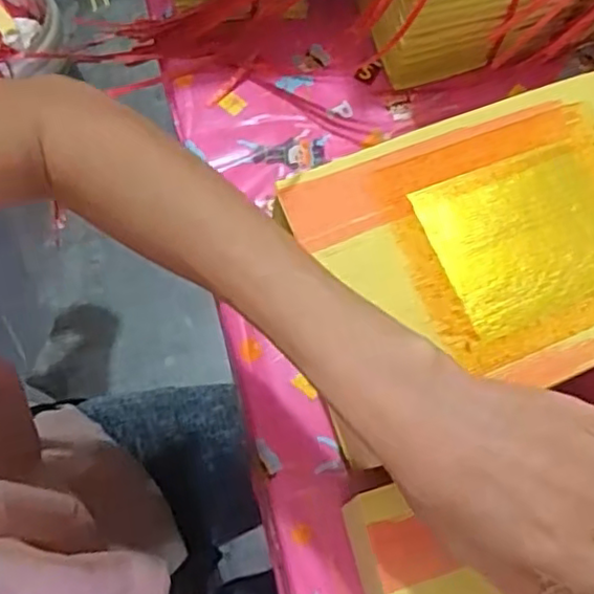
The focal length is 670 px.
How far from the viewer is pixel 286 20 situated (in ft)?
1.905

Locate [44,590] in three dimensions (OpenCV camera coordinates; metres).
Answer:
(-0.106, 0.122, 0.324)

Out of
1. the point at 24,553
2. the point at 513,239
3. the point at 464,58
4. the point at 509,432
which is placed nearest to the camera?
the point at 509,432

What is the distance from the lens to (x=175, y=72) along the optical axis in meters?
0.579

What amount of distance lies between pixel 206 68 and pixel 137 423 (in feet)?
1.070

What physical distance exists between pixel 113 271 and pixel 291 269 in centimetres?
105.6

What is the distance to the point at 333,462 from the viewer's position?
0.484m

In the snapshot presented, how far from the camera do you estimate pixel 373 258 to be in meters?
0.357

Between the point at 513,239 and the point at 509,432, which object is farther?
the point at 513,239

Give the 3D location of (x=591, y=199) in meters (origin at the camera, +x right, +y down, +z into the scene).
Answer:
(0.169, -0.056, 0.361)

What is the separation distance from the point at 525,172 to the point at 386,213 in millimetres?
86

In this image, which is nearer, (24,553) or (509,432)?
(509,432)

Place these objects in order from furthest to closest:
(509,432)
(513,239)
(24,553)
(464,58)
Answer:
(464,58), (513,239), (24,553), (509,432)

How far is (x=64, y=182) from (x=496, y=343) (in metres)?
0.225

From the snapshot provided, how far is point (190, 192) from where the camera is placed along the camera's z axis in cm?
31.4

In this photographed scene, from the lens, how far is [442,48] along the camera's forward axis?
1.713ft

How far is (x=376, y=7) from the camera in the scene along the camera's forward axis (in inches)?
18.34

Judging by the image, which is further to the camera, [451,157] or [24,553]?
[451,157]

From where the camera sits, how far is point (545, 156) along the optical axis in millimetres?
371

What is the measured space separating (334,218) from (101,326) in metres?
1.009

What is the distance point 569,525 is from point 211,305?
1.024m

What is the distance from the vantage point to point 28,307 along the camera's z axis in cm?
105.9

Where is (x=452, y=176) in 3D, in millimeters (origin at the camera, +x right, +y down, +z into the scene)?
(90, -70, 370)
